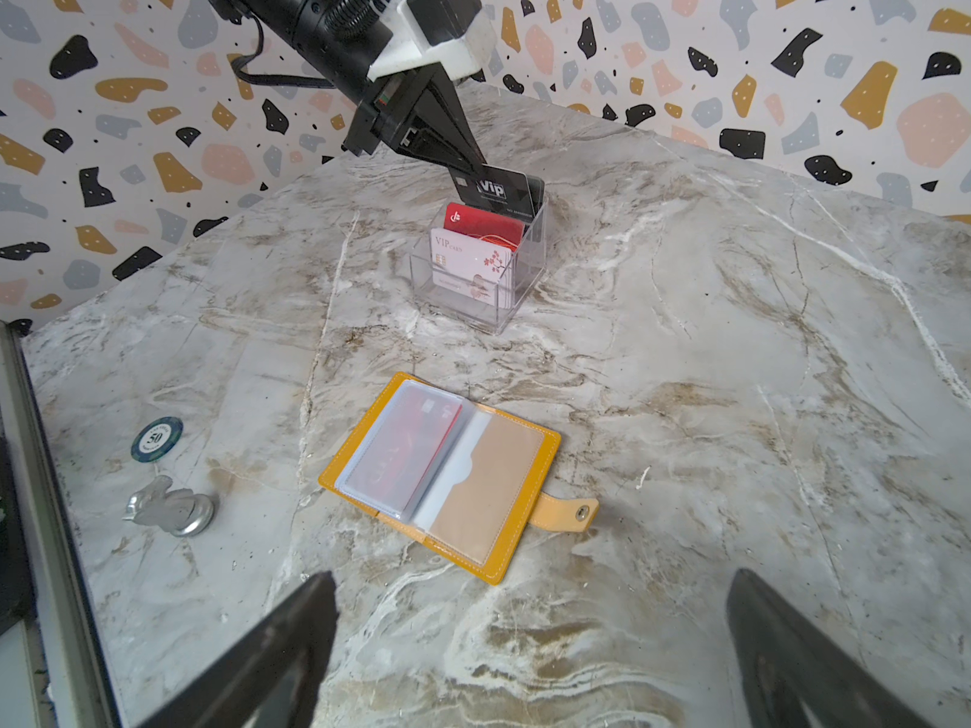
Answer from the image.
Input: Does the poker chip sit left of your fingertips?
Options: No | Yes
Output: Yes
Input: Hey, can you tell whether the gripper is left or right of the card holder at pixel (483, 498) in this picture?
Options: right | left
Output: right
Input: Is the black card at pixel (507, 193) to the right of the robot's fingers?
Options: Yes | No
Output: No
Input: From the viewpoint of the camera, is the red card at pixel (479, 223) to the right or left of the poker chip?
Options: left | right
Output: right
